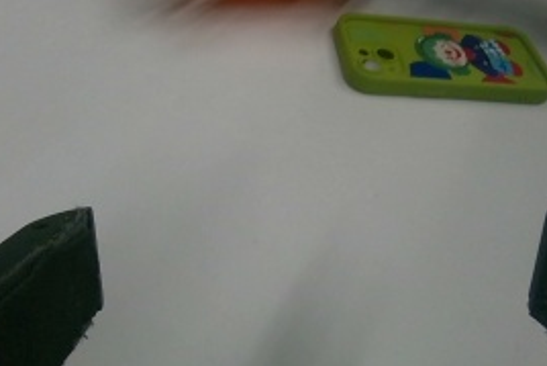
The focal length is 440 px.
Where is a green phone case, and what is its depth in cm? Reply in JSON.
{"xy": [407, 56], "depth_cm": 30.2}
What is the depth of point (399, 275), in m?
0.213
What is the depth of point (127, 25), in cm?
29.8
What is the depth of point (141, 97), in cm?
25.9
